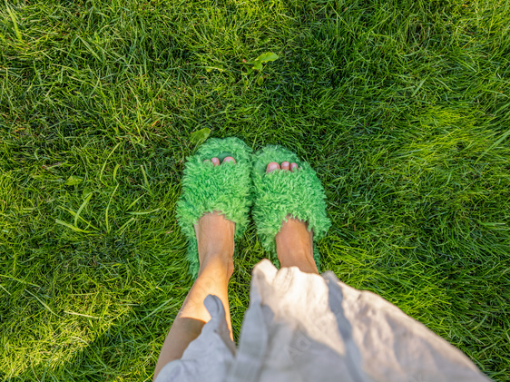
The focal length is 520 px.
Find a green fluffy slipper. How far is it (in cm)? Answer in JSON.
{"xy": [214, 191], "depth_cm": 89.1}
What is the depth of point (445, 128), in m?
0.924
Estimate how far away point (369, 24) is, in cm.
92.1
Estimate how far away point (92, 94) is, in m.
0.901
